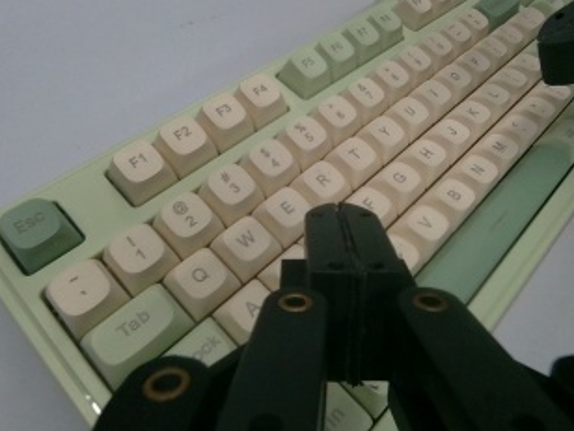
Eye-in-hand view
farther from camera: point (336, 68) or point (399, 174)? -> point (336, 68)
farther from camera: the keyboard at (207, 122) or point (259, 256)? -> keyboard at (207, 122)
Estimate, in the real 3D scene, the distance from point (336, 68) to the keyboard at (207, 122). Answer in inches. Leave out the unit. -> 2.7
